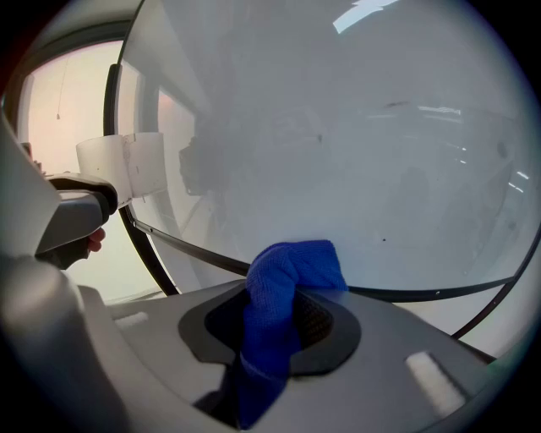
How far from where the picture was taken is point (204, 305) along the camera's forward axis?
0.190 feet

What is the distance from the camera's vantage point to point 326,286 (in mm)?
83

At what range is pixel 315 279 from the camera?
0.084 m

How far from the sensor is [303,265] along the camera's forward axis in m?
0.085

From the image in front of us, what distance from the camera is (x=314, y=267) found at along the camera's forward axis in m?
0.085

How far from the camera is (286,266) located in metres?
0.082
